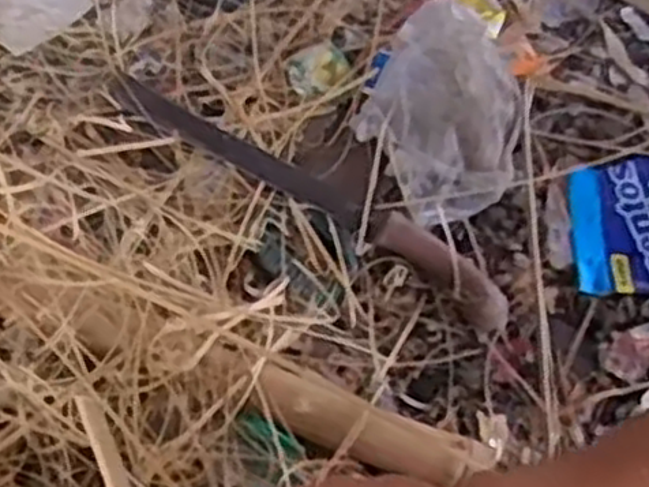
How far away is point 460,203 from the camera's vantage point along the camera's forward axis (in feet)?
2.89

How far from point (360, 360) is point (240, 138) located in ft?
0.78

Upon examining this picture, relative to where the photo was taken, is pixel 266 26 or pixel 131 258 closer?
pixel 131 258

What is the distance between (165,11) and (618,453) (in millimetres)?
685

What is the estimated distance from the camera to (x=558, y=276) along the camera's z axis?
862mm

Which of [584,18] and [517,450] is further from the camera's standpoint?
[584,18]

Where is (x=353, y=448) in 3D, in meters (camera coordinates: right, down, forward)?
(0.020, 0.148, 0.721)

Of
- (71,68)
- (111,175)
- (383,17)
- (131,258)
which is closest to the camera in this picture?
(131,258)

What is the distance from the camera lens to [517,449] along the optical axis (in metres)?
0.77

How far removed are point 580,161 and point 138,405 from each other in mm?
475

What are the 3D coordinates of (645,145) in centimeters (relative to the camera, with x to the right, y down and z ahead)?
(29.4, -9.3, 92.2)

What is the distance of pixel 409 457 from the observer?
727 mm

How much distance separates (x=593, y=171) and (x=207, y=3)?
1.326 ft

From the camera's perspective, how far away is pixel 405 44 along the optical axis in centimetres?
93.6

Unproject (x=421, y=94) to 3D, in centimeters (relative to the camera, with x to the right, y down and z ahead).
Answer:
(9.0, -14.0, 90.4)

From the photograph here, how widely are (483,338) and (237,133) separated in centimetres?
28.4

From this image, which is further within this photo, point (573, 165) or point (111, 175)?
point (573, 165)

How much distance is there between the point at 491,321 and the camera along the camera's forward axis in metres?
0.82

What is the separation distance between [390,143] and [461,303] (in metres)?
0.17

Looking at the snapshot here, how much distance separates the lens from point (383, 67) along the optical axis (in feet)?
3.10

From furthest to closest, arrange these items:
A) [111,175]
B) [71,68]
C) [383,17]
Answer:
[383,17], [71,68], [111,175]

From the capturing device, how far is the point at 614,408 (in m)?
0.81

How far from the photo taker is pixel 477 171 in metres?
0.89
